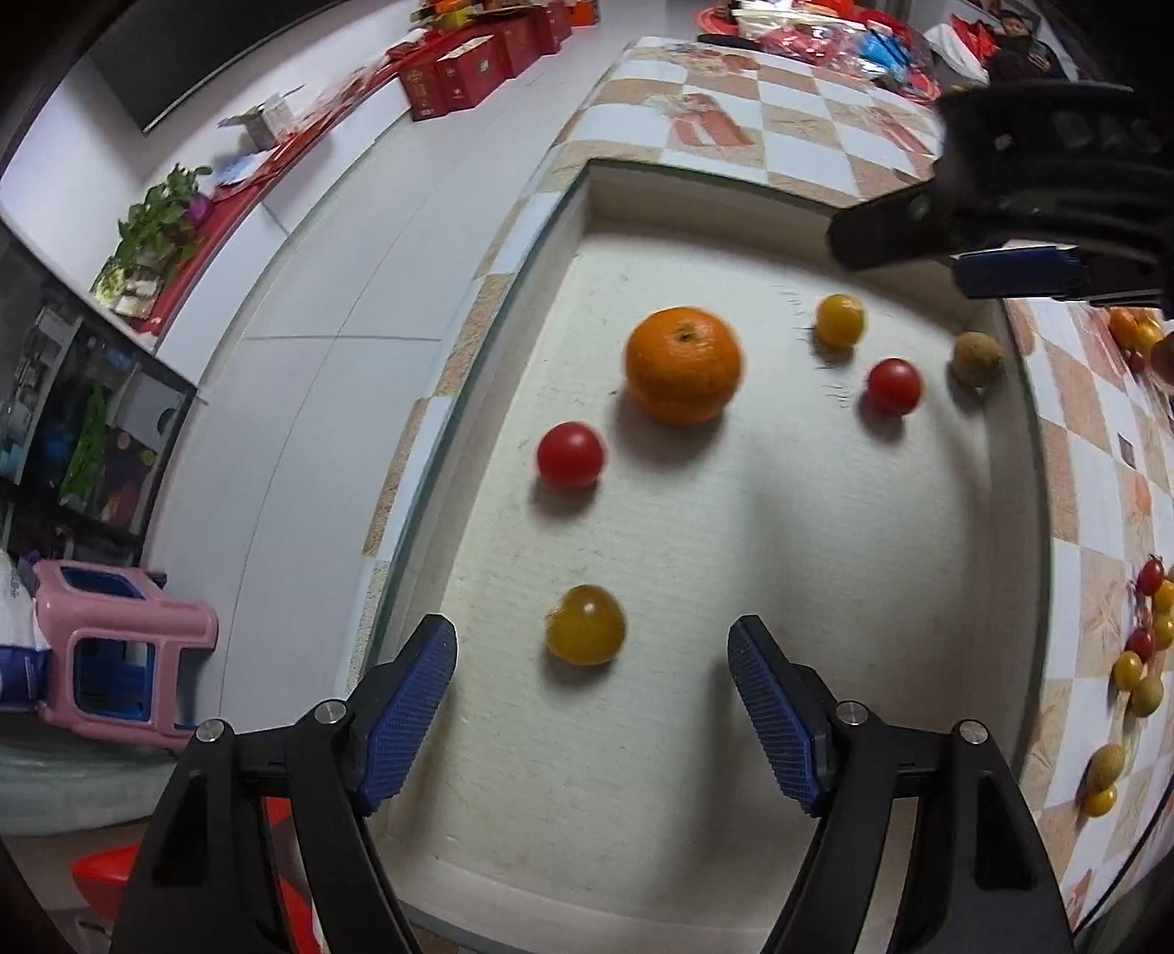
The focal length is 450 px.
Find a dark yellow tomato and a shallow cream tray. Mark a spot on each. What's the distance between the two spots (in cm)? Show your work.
Dark yellow tomato: pixel (585, 623), depth ≈ 11.6 cm
Shallow cream tray: pixel (685, 746), depth ≈ 12.1 cm
Offset across the image ≈ 5.2 cm
Depth offset = 12.1 - 11.6 = 0.5 cm
Distance = √(offset across the image² + depth offset²) = √(5.2² + 0.5²) = 5.2 cm
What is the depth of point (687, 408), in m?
0.131
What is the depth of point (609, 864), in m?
0.110
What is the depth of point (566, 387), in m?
0.160
